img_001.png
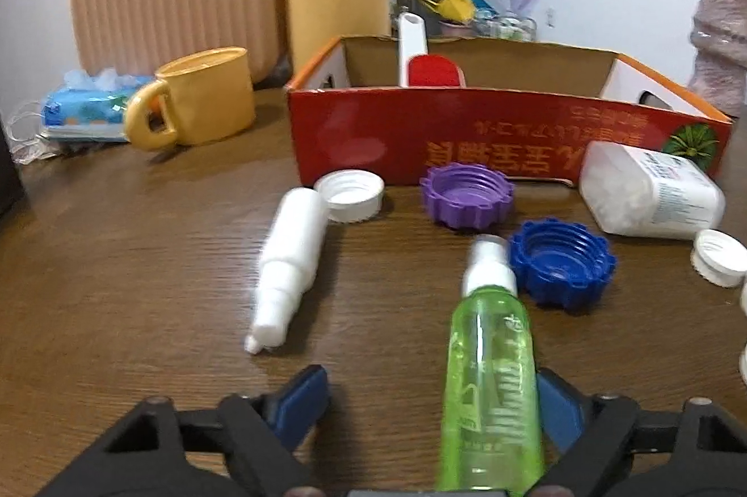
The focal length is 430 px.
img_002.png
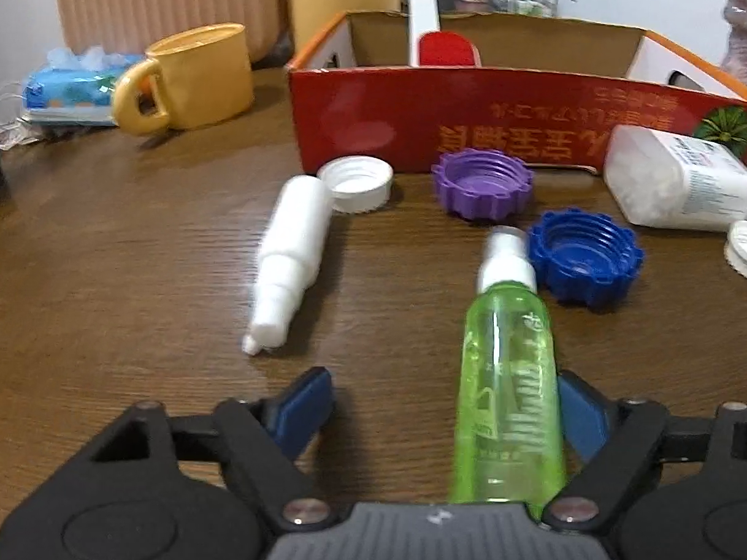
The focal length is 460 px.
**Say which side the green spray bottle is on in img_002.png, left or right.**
Right

